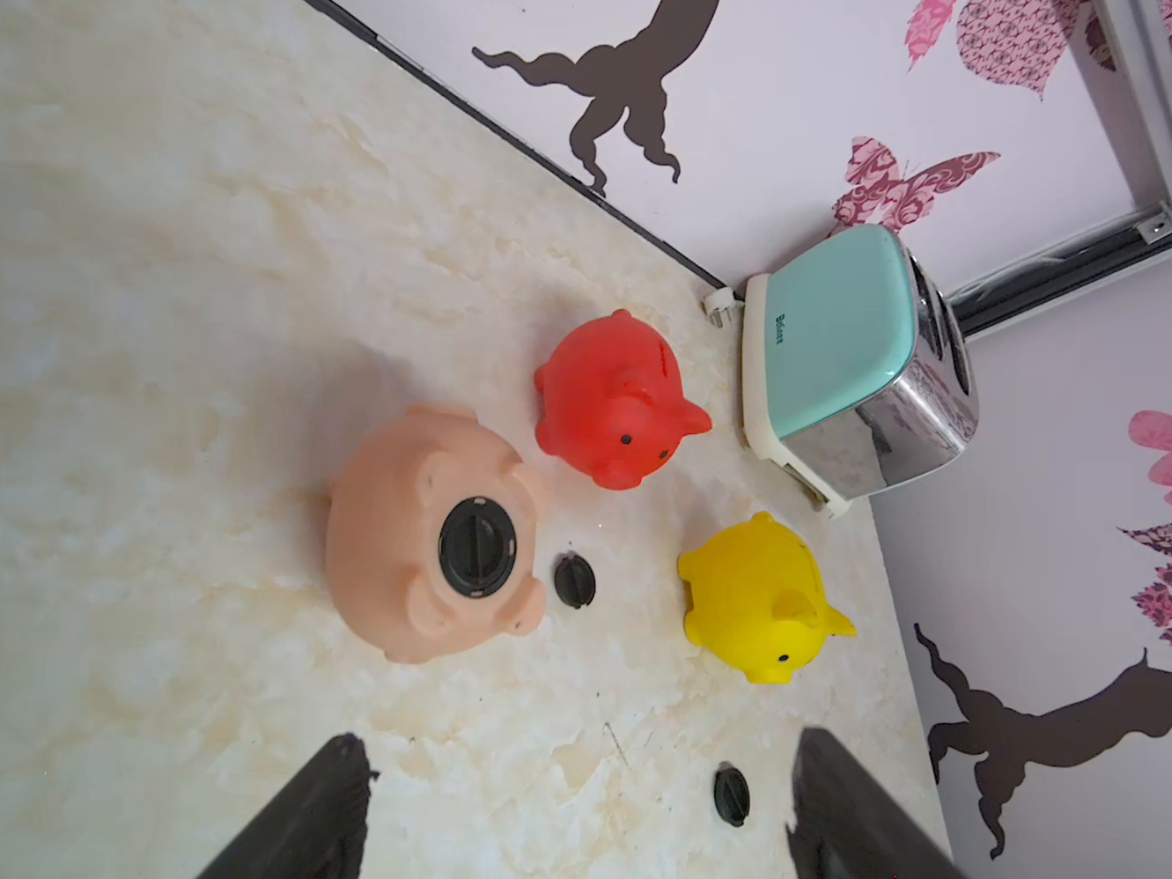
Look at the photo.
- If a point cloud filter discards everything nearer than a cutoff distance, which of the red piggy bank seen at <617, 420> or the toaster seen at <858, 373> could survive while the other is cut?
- The toaster
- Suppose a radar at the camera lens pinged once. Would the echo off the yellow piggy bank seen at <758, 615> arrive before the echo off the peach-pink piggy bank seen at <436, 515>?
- No
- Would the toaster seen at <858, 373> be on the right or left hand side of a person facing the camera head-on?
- Left
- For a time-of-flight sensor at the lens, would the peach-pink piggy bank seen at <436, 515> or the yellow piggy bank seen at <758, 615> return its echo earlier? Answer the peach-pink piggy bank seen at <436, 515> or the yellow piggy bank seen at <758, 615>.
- The peach-pink piggy bank
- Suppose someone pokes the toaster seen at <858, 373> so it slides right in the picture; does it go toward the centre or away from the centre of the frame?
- Away from the centre
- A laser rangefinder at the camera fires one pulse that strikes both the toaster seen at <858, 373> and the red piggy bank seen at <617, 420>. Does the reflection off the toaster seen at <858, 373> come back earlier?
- No
